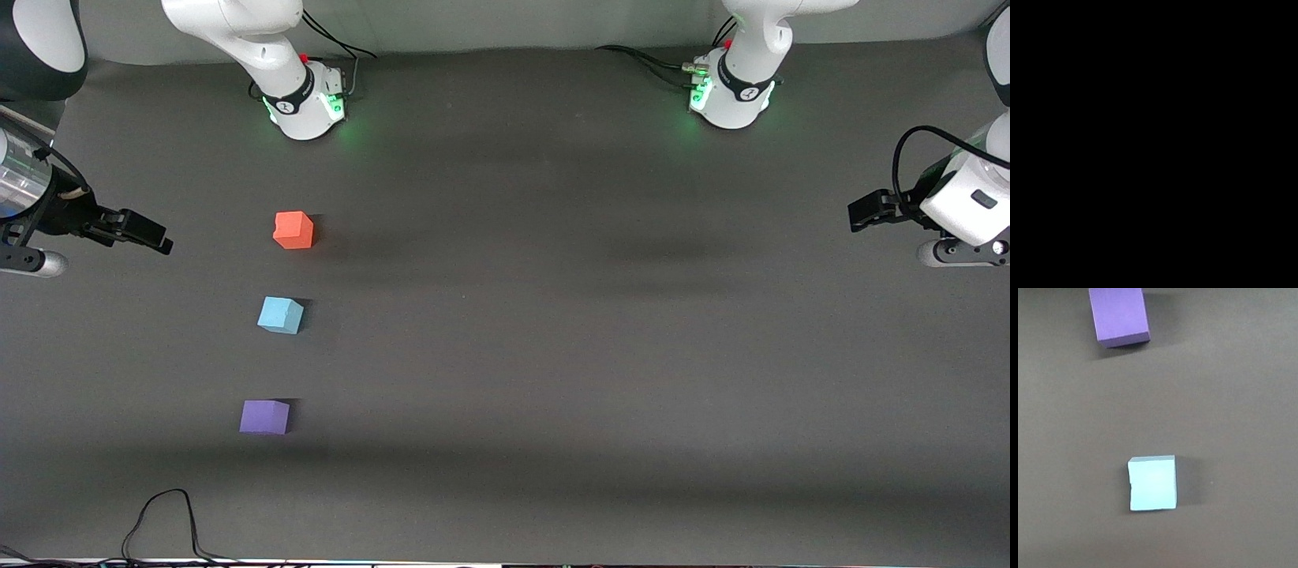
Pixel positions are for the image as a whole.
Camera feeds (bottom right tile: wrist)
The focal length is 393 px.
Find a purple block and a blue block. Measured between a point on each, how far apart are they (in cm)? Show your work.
Purple block: pixel (1120, 311), depth: about 46.1 cm
Blue block: pixel (1153, 484), depth: about 50.1 cm
Gap across the image: about 20.8 cm
Depth gap = 50.1 - 46.1 = 4.0 cm
Straight-line distance = sqrt(gap across the image^2 + depth gap^2) = sqrt(20.8^2 + 4.0^2) = 21.2 cm
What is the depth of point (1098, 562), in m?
0.582
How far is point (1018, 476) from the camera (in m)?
0.560
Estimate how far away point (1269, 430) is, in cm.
53.4
